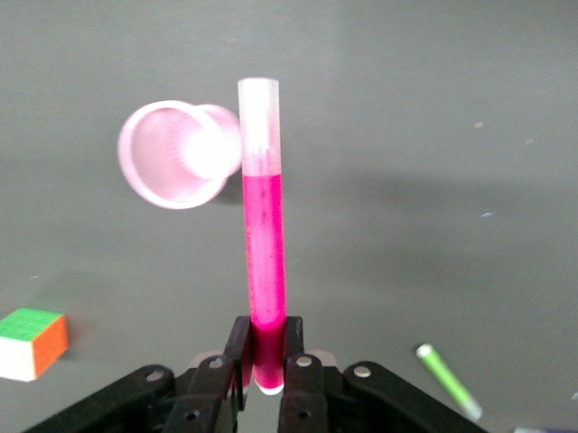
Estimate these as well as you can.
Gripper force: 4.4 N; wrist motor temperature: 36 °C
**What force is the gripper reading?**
The gripper force reads 4.4 N.

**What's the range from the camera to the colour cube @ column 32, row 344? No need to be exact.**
42 cm.

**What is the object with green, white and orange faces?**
It is a puzzle cube, like a Rubik's cube.

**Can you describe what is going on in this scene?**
A black gripper is holding a bright pink stick-shaped object with a paler top end, above a plain grey surface. A pale pink cup lies behind it, with a colourful cube to the lower left and a green stick-shaped object with a white end to the lower right. Part of another object shows at the bottom right edge.

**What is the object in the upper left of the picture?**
A pale pink cup.

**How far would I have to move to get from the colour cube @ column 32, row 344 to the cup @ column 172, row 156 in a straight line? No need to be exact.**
29 cm.

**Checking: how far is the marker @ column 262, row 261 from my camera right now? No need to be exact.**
14 cm.

